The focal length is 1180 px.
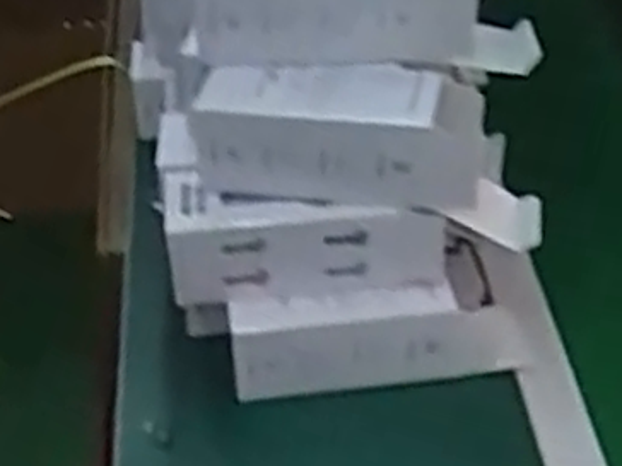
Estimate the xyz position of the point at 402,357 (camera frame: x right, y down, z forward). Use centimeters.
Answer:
(6.7, 9.1, 86.5)

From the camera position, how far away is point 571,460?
82.9 centimetres

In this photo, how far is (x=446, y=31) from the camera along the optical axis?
2.628 feet

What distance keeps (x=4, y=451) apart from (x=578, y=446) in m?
1.33

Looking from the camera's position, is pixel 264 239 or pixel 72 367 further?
pixel 72 367

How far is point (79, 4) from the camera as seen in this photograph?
175.1cm

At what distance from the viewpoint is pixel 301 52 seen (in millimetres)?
826

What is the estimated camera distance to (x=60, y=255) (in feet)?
6.50

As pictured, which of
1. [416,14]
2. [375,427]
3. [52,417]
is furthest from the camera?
[52,417]

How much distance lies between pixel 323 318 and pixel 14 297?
124.2 cm

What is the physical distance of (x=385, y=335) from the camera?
0.85 m

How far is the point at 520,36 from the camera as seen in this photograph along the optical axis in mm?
857

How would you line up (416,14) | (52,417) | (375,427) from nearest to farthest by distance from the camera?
(416,14) < (375,427) < (52,417)

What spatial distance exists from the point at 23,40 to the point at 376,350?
3.835ft

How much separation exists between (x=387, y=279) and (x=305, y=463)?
0.15 m

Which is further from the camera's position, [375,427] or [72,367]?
[72,367]

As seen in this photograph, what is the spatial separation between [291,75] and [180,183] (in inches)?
4.36

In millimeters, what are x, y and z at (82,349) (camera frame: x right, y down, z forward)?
(-389, 198, 1987)

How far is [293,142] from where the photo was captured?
827 mm

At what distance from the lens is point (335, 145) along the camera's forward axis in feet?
2.67

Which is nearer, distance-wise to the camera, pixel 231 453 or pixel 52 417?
pixel 231 453

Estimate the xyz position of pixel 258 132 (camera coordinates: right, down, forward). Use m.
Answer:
(-0.037, -0.071, 0.835)

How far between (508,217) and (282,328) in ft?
0.59
